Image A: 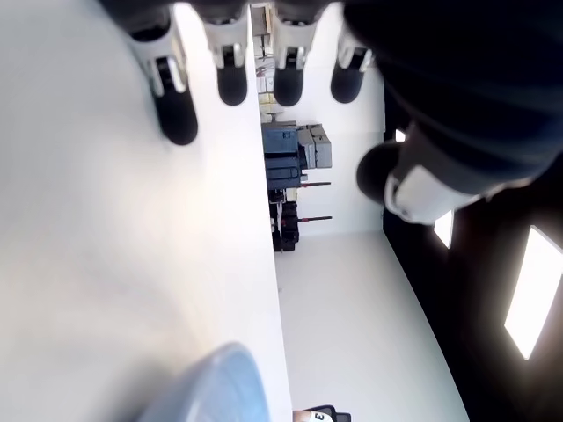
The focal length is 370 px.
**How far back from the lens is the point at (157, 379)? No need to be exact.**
around 10 centimeters

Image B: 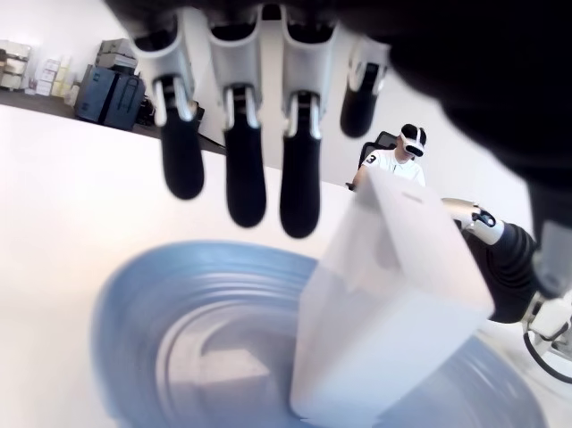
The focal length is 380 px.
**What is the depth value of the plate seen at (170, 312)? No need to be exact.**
around 12 centimeters

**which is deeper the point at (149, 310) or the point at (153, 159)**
the point at (153, 159)

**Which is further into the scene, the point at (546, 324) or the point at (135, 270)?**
the point at (546, 324)

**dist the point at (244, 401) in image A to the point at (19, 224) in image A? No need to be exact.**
around 11 centimeters

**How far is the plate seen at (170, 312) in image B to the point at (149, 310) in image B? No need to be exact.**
around 1 centimeter

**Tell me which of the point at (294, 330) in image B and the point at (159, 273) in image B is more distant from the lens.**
the point at (294, 330) in image B

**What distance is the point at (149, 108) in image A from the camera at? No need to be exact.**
around 11 centimeters

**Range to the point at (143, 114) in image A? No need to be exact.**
around 10 centimeters

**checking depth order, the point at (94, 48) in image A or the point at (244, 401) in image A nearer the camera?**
the point at (94, 48) in image A

